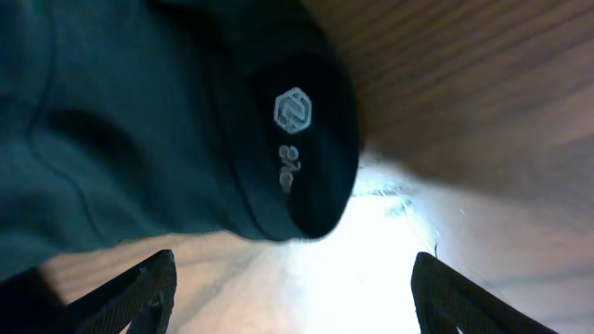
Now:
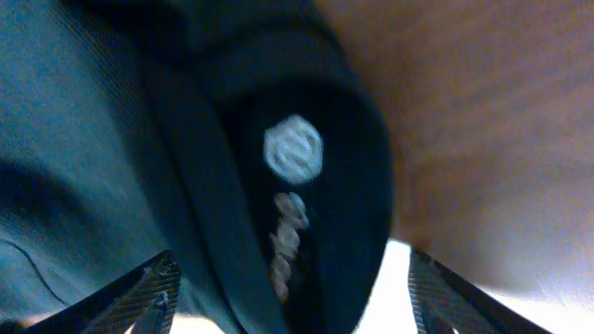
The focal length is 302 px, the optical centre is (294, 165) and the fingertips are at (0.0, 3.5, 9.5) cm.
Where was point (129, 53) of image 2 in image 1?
[187, 46]
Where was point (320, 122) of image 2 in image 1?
[310, 93]
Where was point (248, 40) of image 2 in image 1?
[264, 38]
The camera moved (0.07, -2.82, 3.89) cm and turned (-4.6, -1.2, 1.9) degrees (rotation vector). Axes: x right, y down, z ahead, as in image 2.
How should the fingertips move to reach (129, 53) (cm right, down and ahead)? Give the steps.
Match in image 1: (187, 46)
Lens distortion: small
Without the rotation = (187, 46) rotated by (4.6, 1.2, -1.9) degrees = (186, 22)
Shift in x = 186 - 129 = 57 px
Pixels from centre = 186 - 294 = -108 px
Depth = (focal length * move right - pixels from centre * move ahead) / shift = (302 * 0.07 - (-108) * 3.89) / 57 = (21.14 - (-420.12)) / 57 = 441.26 / 57 = 7.7 cm
Right of the camera = (x - centre x) * depth / focal length = (129 - 294) * 7.7 / 302 = -4.2 cm
Down from the camera = (y - centre y) * depth / focal length = (53 - 165) * 7.7 / 302 = -2.9 cm
From the fingertips = (right, down, depth) - fingertips = (-4.2, -2.9, 7.7) - (0.0, 3.5, 9.5) = (-4.2, -6.4, -1.8) cm
Is that point where the fingertips would close? no
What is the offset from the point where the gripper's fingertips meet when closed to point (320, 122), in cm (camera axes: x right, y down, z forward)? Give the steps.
Match in image 1: (310, 93)
Lens distortion: small
Without the rotation = (310, 93) rotated by (4.6, 1.2, -1.9) degrees = (314, 66)
Shift in y = 66 - 122 = -56 px
Pixels from centre = 66 - 165 = -99 px
Depth = (focal length * move down - pixels from centre * move ahead) / shift = (302 * (-2.82) - (-99) * 3.89) / (-56) = (-851.64 - (-385.11)) / (-56) = -466.53 / (-56) = 8.3 cm
Right of the camera = (x - centre x) * depth / focal length = (320 - 294) * 8.3 / 302 = 0.7 cm
Down from the camera = (y - centre y) * depth / focal length = (122 - 165) * 8.3 / 302 = -1.2 cm
From the fingertips = (right, down, depth) - fingertips = (0.7, -1.2, 8.3) - (0.0, 3.5, 9.5) = (0.7, -4.7, -1.2) cm
Is that point where the fingertips would close? no
